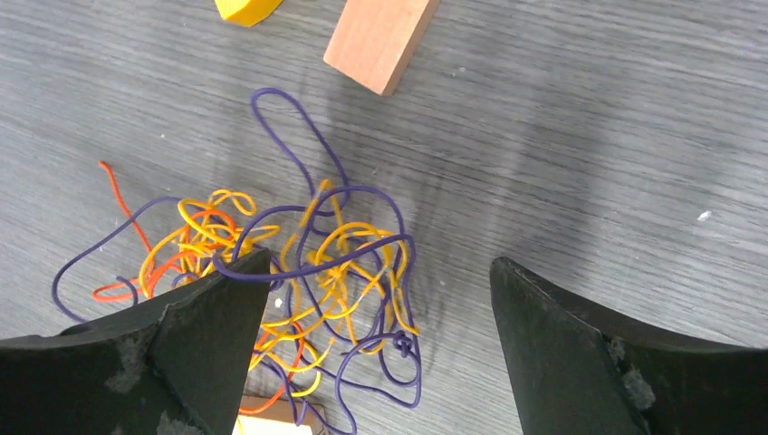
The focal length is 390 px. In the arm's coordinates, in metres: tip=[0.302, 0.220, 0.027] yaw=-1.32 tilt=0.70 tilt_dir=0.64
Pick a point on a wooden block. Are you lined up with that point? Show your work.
Wooden block: pixel (379, 31)
Where the gripper would land if lowered straight down: (388, 252)
Gap right in the image ≈ 0.001 m
Gap up in the image ≈ 0.081 m
Image right, in the arm's axes = (cos(yaw), sin(yaw)) = (cos(-1.32), sin(-1.32)) = (0.248, -0.969)
Image up, in the arm's axes = (-sin(yaw), cos(yaw)) = (0.969, 0.248)
Move = gap right * image right + gap up * image up = 0.001 * (0.248, -0.969) + 0.081 * (0.969, 0.248) = (0.079, 0.019) m
New position = tip + move = (0.302, 0.220) + (0.079, 0.019) = (0.381, 0.239) m
Distance to move = sqrt(0.079^2 + 0.019^2) = 0.081 m
Lined up (within 0.02 m)? 0.081 >= 0.02, so no
